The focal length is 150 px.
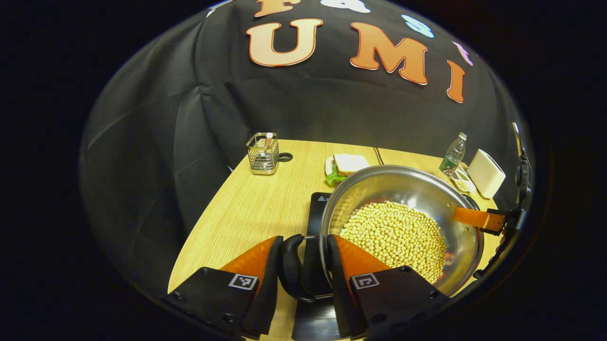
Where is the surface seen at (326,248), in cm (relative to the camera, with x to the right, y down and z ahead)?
(1.9, 7.0, 11.4)

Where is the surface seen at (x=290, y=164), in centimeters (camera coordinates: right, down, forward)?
(-4.1, -3.3, 48.1)

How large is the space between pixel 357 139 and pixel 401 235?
1.820 feet

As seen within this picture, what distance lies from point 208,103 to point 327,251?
2.449ft

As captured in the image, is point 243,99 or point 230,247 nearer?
point 230,247

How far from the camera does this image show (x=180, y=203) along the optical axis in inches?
18.94

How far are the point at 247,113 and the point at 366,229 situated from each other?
2.266ft

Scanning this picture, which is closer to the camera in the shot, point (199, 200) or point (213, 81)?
point (213, 81)

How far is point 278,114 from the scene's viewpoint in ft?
2.025

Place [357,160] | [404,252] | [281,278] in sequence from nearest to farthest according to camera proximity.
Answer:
[281,278] → [404,252] → [357,160]

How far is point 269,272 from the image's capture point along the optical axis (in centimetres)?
7.5

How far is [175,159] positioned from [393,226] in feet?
2.302

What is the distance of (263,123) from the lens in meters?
0.656

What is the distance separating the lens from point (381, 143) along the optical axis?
63.1cm

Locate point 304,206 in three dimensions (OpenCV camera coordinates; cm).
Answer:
(0.1, 8.2, 33.9)

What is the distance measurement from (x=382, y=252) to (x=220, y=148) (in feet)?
2.619

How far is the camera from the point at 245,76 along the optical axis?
0.495 m

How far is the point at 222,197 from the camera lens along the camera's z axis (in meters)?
0.340

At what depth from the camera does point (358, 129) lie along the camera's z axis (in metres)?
0.608

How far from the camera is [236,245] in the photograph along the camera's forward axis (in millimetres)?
238

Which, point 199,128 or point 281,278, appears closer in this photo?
point 281,278

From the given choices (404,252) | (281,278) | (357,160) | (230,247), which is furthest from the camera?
(357,160)

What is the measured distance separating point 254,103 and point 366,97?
1.543ft
